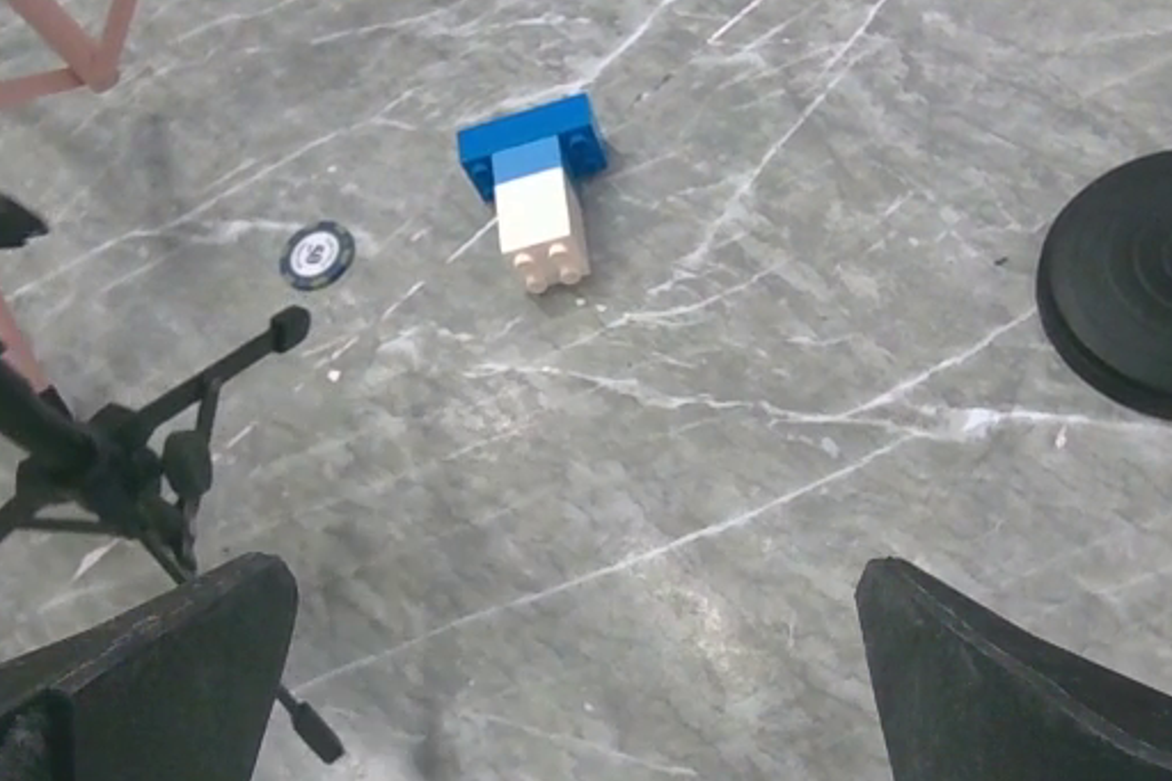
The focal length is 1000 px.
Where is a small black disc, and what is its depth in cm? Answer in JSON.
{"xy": [314, 255], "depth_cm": 49.9}
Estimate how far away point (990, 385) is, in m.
0.384
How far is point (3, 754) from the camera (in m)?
0.082
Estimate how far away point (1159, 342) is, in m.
0.358
